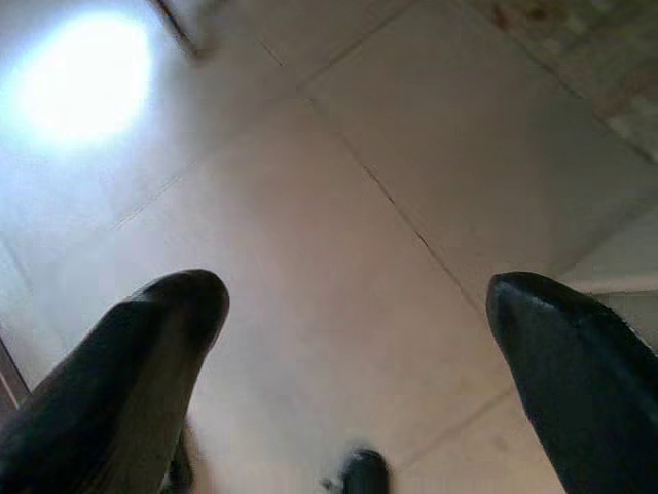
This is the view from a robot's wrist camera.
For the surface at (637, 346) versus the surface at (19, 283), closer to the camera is the surface at (637, 346).
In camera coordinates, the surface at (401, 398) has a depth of 61.3 cm.
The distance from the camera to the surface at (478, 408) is 60.1 cm.
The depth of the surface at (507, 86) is 78.0 cm.
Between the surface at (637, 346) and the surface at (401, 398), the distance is 59.5 cm.
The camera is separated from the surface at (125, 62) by 80.4 cm.
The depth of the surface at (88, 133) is 78.8 cm.
